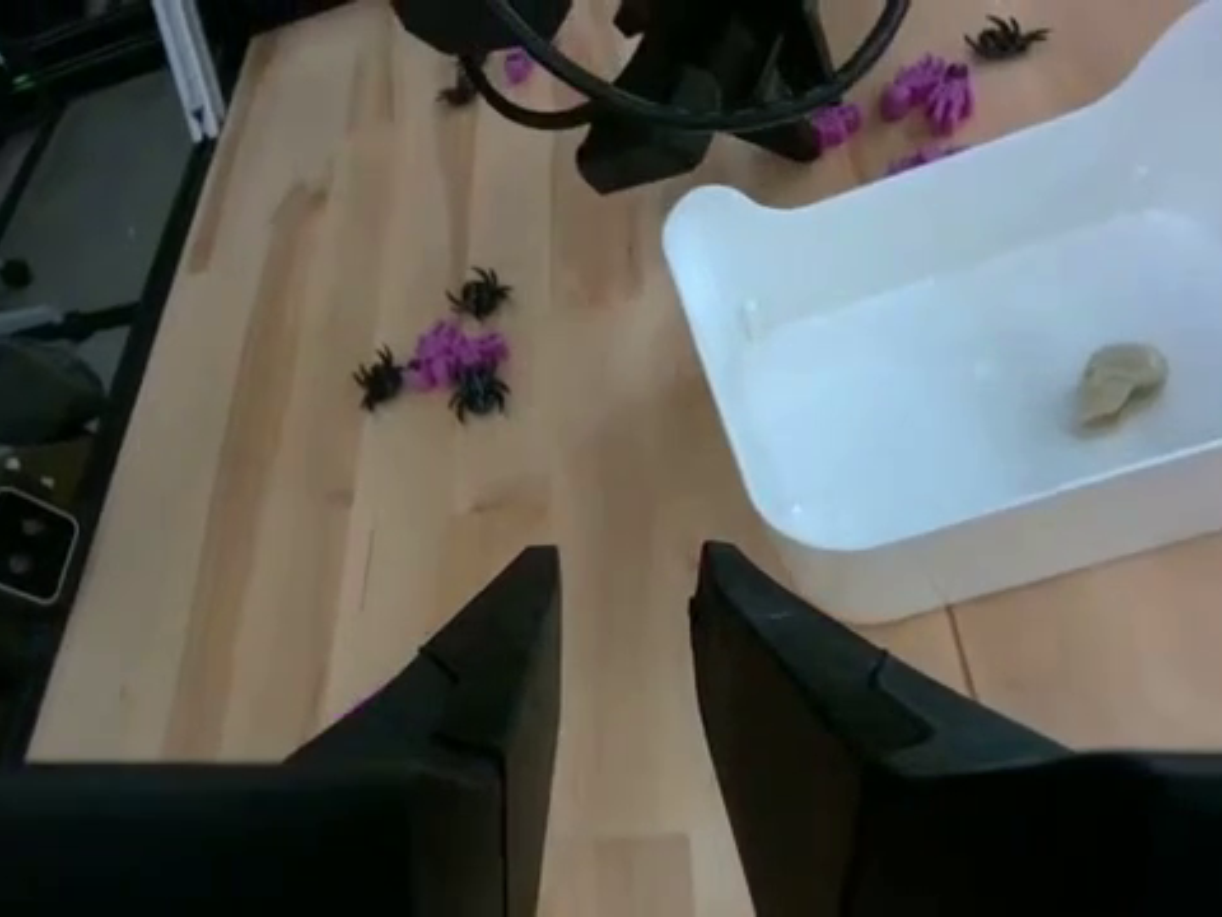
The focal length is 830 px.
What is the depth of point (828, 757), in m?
0.066
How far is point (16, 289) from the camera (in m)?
2.193
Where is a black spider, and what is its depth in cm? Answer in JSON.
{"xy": [1006, 39], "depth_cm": 36.8}
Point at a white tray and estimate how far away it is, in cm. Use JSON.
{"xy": [905, 309], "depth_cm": 31.4}
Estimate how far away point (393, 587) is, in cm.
32.6
